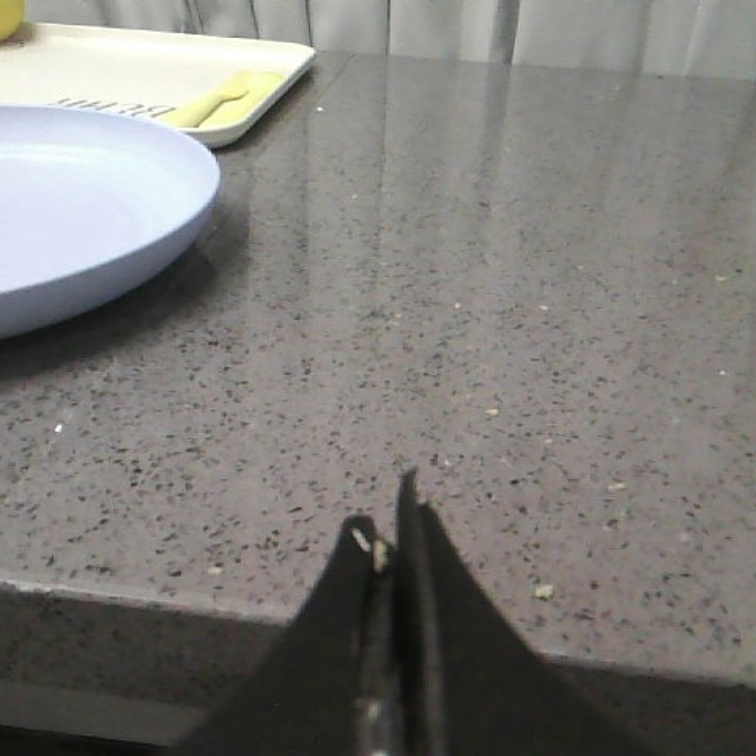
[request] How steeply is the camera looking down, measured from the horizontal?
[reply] ~34°
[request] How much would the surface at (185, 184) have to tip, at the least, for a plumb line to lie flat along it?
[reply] ~45°
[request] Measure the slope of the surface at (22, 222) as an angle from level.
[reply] ~4°
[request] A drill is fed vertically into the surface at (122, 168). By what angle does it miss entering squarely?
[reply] ~31°
